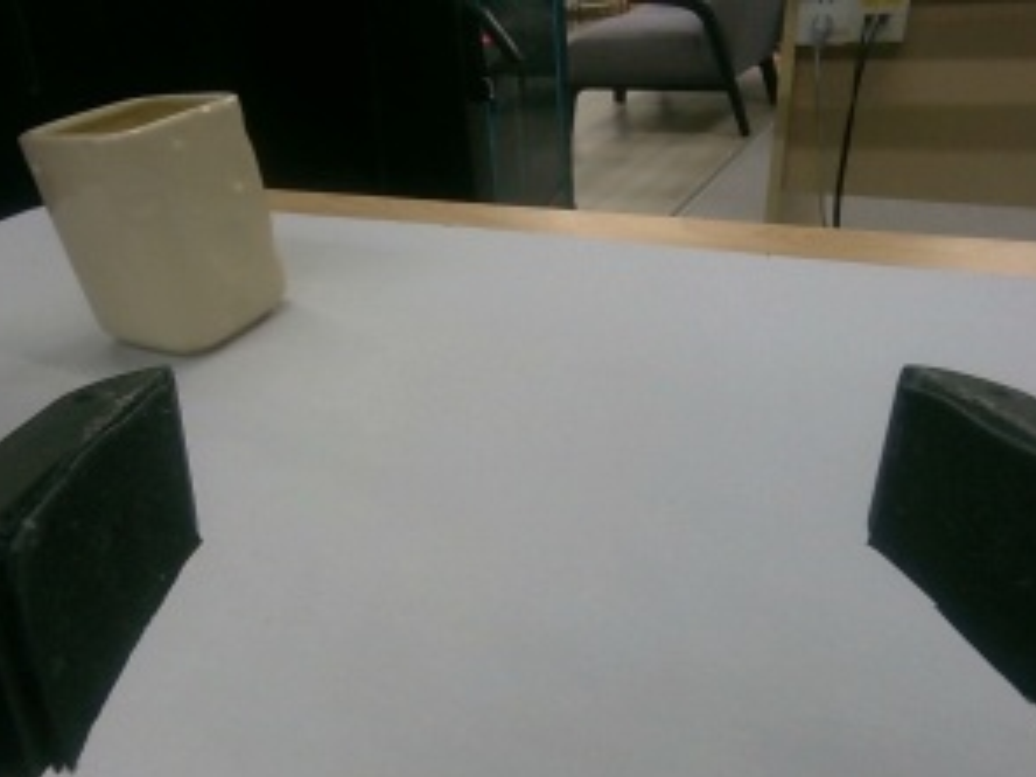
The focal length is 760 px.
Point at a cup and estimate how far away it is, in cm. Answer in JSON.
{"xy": [148, 176], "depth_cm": 32.8}
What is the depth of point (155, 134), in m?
0.324
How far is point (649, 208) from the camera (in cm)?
263.0
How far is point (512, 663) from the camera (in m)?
0.203
